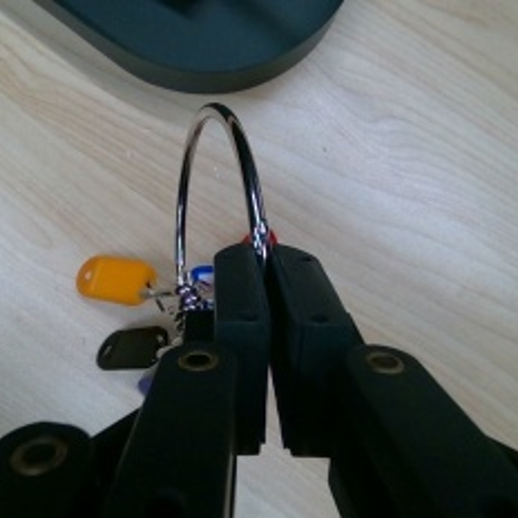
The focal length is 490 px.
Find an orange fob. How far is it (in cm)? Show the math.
Location: (112, 277)
Edge pixels: (79, 273), (152, 285)
Size in pixels = √((152 − 79)² + (285 − 273)²) = 74 px
Actual size ≈ 3.6 cm
Distance from the camera = focal length × actual size ÷ size in pixels = 490 × 3.6 ÷ 74 = 23.8 cm
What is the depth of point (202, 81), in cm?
23.2
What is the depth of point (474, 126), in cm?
25.7
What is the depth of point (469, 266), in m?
0.258
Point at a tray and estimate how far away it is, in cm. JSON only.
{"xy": [219, 45], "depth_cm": 24.8}
